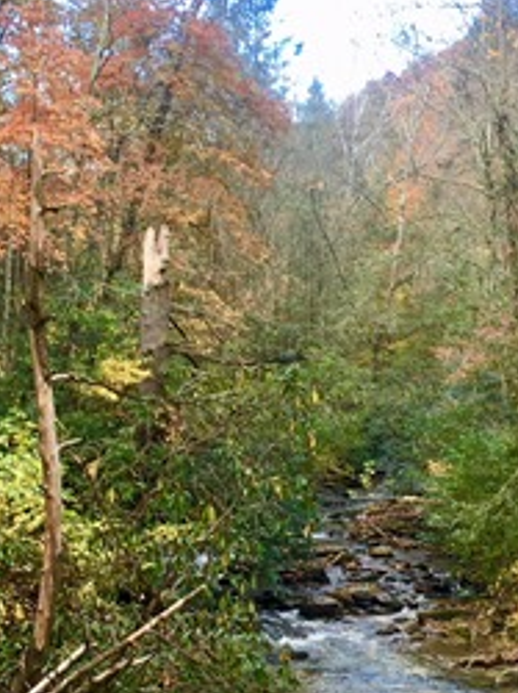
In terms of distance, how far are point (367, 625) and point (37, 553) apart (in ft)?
27.3

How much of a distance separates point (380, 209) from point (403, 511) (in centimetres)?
1558

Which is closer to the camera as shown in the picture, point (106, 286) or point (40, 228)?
point (40, 228)

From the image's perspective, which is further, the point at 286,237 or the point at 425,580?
the point at 286,237

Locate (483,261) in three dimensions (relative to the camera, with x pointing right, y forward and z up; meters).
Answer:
(4.87, 22.83, 1.82)

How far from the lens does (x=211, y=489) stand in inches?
283

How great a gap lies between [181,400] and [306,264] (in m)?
25.7

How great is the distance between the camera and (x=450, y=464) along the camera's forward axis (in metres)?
16.4

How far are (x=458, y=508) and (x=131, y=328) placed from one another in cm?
536

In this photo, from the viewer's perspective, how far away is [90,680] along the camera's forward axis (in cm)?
455

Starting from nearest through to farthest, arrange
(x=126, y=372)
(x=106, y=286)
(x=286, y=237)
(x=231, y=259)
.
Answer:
(x=126, y=372) → (x=106, y=286) → (x=231, y=259) → (x=286, y=237)

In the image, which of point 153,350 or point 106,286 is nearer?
point 153,350

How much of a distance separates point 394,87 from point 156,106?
16.7 m

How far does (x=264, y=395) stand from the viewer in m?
7.57

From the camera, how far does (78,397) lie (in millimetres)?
13114

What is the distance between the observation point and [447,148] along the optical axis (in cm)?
3553

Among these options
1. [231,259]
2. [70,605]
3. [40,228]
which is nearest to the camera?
[40,228]

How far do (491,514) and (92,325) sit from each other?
594 centimetres

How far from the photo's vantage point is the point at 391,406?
26.0m

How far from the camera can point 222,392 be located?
25.5ft

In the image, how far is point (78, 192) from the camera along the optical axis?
1632 centimetres

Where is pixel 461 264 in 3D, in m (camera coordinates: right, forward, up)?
(4.59, 23.87, 1.83)

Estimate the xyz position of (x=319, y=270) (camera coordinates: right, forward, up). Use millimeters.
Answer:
(1924, 33018, 2292)
